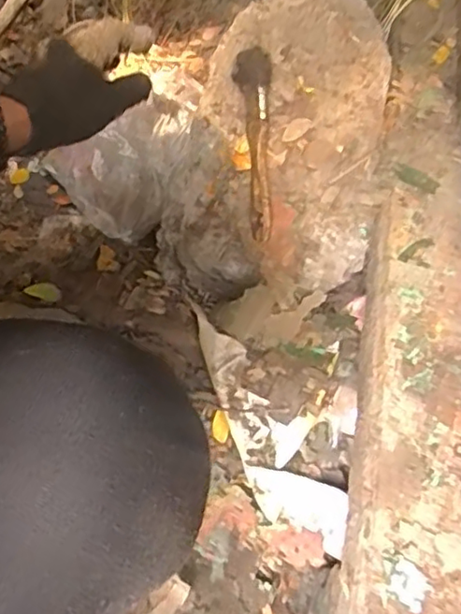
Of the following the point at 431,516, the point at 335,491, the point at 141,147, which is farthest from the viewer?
the point at 141,147

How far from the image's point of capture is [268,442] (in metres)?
0.579

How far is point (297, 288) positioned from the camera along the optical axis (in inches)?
22.26

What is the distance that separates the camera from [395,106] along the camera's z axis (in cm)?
57.8

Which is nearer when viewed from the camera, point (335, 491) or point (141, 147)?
point (335, 491)

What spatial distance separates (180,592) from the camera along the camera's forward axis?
538mm

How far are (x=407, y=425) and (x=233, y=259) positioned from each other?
208 millimetres

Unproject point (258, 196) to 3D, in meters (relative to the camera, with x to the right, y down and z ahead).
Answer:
(0.026, -0.106, 0.576)

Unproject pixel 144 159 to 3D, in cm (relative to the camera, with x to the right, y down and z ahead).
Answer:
(-10.9, -18.9, 75.5)

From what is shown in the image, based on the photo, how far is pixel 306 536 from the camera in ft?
1.883

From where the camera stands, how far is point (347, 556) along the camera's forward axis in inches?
16.90

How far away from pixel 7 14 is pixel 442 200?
40.0 cm

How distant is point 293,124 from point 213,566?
0.413m

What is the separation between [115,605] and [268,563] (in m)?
0.328

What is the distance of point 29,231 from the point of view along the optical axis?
0.711m

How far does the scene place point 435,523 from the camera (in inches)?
16.76

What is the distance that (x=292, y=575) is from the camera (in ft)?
1.861

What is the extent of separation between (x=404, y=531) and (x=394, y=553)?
0.052 ft

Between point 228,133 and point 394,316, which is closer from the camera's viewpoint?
point 394,316

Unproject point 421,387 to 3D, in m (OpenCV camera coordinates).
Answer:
(0.137, 0.056, 0.469)

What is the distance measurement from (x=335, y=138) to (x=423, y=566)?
35.7cm

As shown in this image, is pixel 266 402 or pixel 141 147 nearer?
pixel 266 402

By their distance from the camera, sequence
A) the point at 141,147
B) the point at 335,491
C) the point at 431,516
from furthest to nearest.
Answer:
the point at 141,147 > the point at 335,491 > the point at 431,516
